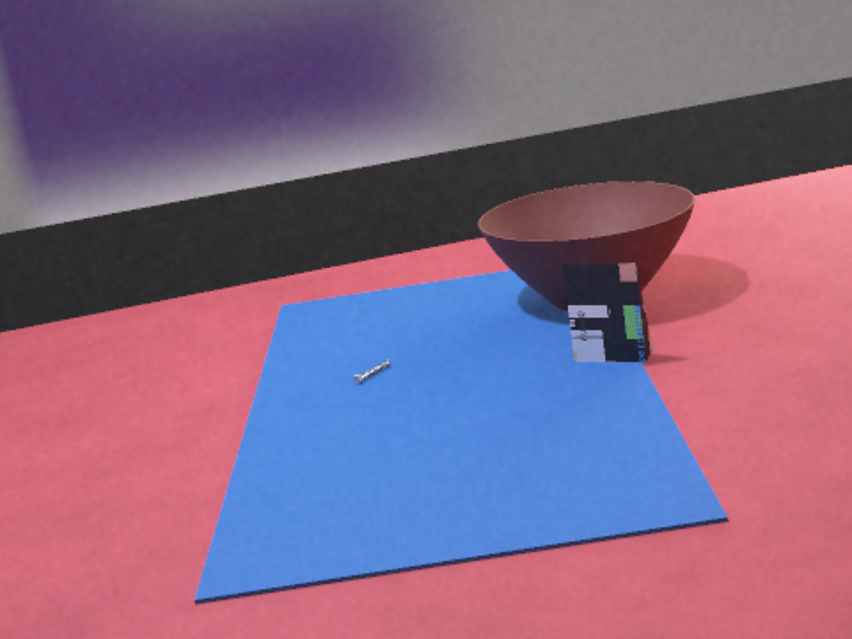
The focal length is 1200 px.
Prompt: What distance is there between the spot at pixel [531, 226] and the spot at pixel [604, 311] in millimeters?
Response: 189

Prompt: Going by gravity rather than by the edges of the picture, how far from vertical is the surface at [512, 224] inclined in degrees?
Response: 28

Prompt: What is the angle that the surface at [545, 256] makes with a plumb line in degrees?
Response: 26

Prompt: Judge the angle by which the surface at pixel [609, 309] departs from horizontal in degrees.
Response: 90

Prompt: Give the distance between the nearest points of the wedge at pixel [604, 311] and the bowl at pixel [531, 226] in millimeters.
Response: 46

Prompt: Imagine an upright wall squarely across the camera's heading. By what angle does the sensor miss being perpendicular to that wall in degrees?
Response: 72

